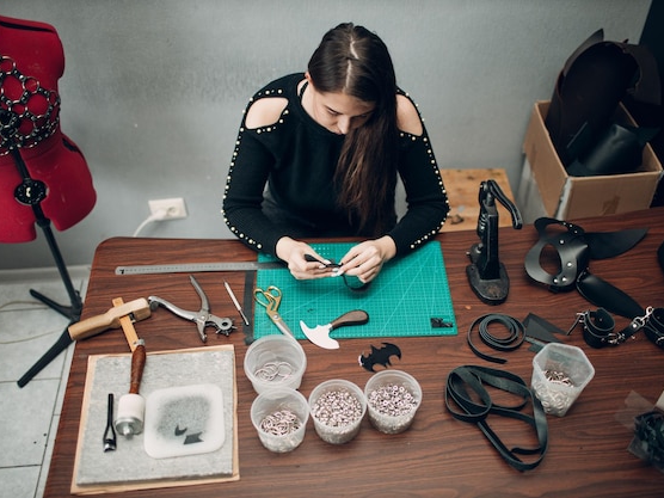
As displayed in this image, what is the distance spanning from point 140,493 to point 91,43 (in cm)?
143

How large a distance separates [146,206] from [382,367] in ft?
4.83

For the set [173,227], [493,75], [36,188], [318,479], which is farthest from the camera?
[173,227]

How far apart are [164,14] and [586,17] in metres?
1.34

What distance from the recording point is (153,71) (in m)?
1.97

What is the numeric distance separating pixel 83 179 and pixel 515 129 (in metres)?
1.49

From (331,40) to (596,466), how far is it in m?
0.99

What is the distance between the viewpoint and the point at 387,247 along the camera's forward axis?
4.62 feet

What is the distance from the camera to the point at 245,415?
1.14m

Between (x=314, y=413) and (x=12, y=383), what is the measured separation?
155 centimetres

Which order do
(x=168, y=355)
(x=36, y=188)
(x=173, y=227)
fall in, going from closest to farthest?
1. (x=168, y=355)
2. (x=36, y=188)
3. (x=173, y=227)

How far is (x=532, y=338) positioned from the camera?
1264 mm

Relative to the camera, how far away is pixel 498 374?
1.20 m

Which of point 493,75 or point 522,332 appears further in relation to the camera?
point 493,75

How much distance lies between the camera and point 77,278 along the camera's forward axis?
2.56 meters

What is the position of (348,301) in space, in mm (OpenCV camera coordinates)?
(36, 118, 1340)

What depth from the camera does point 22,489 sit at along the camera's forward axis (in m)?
1.90

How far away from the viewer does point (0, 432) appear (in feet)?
6.68

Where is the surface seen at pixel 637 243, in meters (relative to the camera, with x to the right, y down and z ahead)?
(0.75, -0.01, 1.46)

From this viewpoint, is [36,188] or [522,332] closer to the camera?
[522,332]

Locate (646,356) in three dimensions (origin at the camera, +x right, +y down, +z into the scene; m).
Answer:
(0.65, 0.22, 1.24)

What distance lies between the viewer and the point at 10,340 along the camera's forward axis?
2.31 meters

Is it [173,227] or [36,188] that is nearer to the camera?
[36,188]
